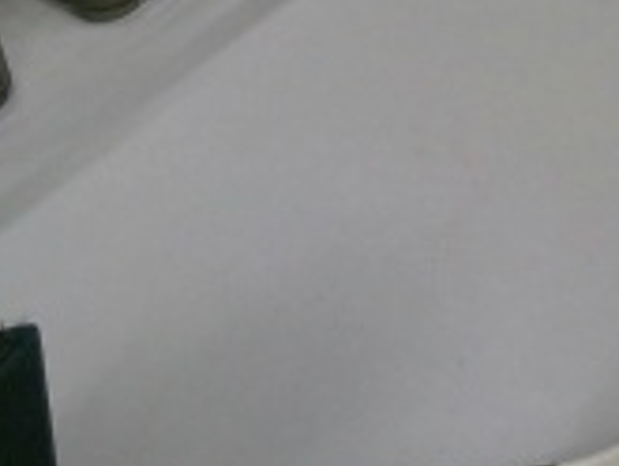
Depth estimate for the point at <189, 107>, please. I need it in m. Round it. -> 0.21 m
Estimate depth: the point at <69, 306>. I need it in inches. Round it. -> 7 in
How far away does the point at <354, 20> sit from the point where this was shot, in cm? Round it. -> 24 cm
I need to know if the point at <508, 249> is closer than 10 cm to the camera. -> No
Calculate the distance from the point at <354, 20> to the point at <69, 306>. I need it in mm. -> 118 mm
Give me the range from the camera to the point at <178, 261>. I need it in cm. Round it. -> 18 cm
